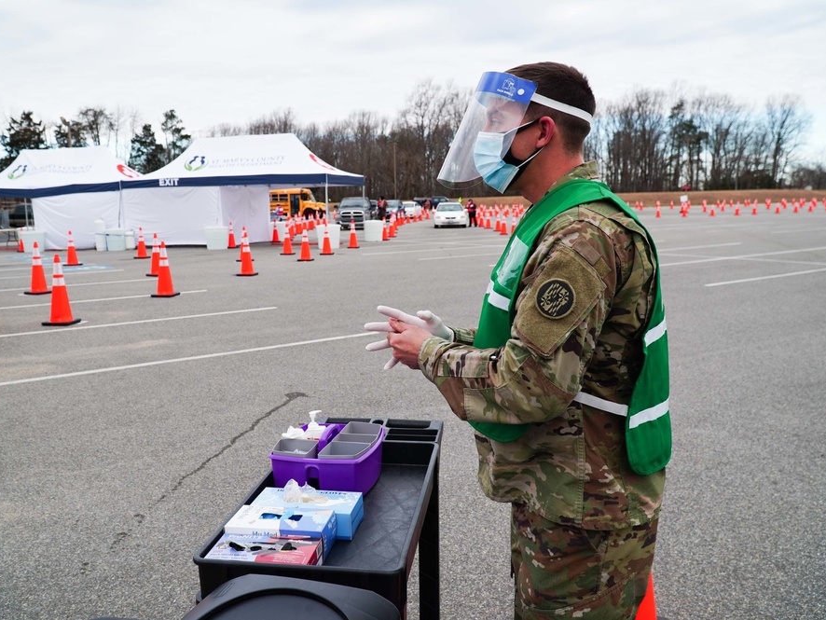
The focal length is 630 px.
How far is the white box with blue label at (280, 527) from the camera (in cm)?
171.1
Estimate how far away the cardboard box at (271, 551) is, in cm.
163.1
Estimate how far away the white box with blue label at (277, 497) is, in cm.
183.7
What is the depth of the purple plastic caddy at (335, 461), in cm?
201.8
